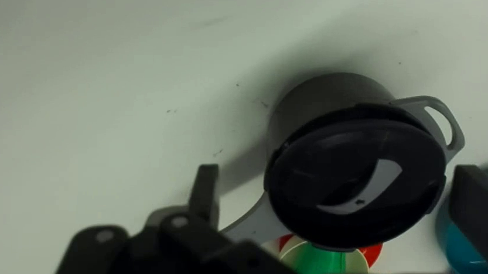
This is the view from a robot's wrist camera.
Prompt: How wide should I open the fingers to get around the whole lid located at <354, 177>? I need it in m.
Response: 0.112 m.

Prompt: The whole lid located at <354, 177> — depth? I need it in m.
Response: 0.273 m.

